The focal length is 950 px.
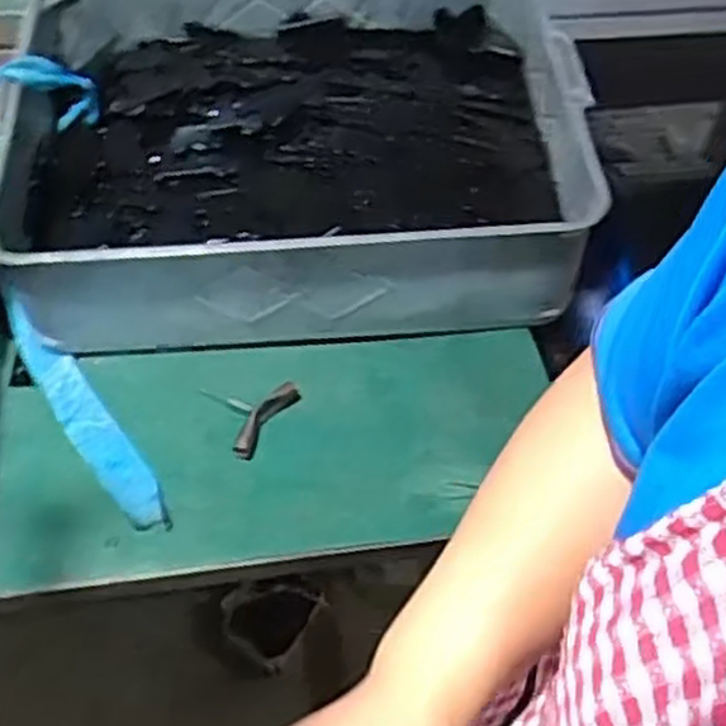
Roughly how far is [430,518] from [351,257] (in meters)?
0.21

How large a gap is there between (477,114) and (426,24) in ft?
0.42

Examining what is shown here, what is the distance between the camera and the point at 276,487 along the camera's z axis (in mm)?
740

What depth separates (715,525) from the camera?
274mm

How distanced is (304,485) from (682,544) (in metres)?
0.48

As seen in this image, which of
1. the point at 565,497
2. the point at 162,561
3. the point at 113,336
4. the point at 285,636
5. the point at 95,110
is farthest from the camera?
the point at 285,636

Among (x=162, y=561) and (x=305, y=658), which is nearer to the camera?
(x=162, y=561)

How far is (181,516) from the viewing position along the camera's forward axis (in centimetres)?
72.0

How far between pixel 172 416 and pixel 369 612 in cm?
64.3

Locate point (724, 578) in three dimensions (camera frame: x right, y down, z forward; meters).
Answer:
(0.099, 0.059, 0.266)

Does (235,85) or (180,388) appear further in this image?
(235,85)

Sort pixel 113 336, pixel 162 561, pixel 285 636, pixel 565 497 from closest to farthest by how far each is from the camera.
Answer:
1. pixel 565 497
2. pixel 162 561
3. pixel 113 336
4. pixel 285 636

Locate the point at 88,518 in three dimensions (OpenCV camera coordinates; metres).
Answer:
(-0.209, 0.119, 0.718)

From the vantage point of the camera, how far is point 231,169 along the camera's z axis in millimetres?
883

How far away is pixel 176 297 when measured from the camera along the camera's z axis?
757 mm

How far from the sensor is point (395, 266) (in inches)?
29.12

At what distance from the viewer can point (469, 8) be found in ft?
3.07

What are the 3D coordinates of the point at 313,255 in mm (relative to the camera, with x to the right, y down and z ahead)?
(-38, -82, 721)

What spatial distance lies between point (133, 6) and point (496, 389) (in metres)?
0.52

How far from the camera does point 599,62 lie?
1049mm

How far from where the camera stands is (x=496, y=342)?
818mm

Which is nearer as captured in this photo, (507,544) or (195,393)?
(507,544)

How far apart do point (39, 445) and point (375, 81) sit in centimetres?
46.2
